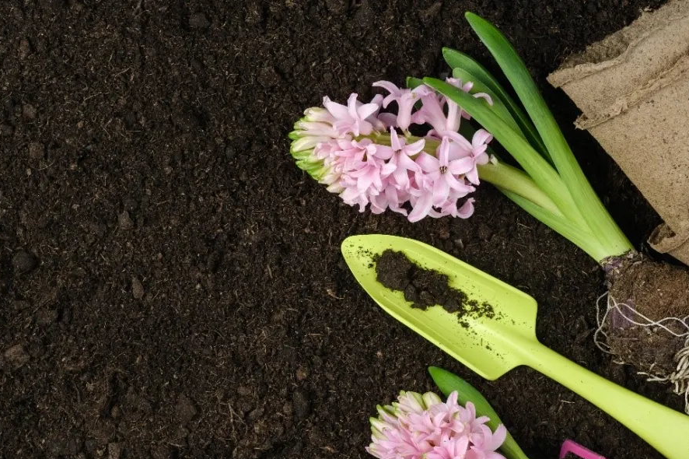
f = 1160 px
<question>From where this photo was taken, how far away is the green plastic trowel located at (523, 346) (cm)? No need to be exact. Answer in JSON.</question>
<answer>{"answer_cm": 69}</answer>
